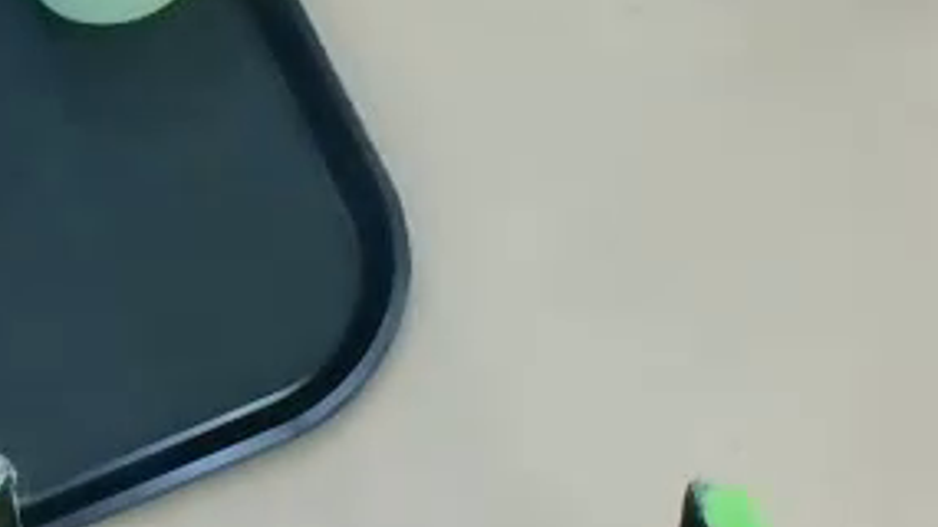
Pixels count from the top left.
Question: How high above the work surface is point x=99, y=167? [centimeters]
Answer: approx. 0.0 centimetres

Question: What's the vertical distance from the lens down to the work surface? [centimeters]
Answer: approx. 33.6 centimetres

